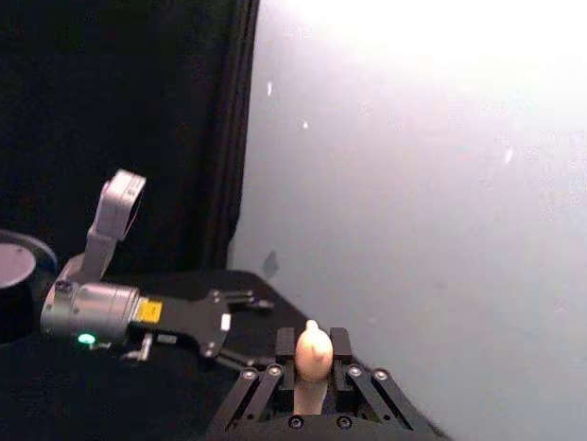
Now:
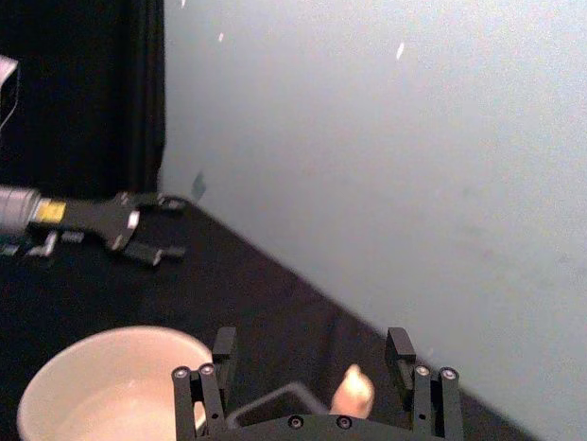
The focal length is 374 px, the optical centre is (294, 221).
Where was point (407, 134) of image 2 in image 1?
[519, 243]
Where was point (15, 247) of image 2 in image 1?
[109, 343]
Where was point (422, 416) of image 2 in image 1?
on the gripper
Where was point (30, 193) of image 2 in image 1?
[133, 292]
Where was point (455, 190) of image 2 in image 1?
[584, 314]
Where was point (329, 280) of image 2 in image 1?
[416, 390]
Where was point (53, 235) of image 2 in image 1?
[149, 336]
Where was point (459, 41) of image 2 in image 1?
[585, 151]
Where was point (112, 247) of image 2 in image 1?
[206, 354]
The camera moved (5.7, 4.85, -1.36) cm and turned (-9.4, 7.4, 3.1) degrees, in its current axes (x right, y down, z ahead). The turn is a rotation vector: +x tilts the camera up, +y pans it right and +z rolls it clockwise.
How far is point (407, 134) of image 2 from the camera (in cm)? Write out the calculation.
Same point in image 1: (519, 243)
Lens distortion: small
Without the rotation = (519, 243) rotated by (9.4, -7.4, -3.1) degrees = (458, 172)
Disparity in x = 458 - 407 = 51 px
Pixels from centre = 458 - 294 = 164 px
Depth = (focal length × move right - pixels from centre × move ahead) / disparity = (374 × 5.7 - 164 × (-1.36)) / 51 = (2131.8 - (-223.04)) / 51 = 2354.84 / 51 = 46.2 cm
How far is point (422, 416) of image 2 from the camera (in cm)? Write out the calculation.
Same point in image 1: it moves with the camera, so can't triangulate
Depth by eye ≈ 11.8 cm
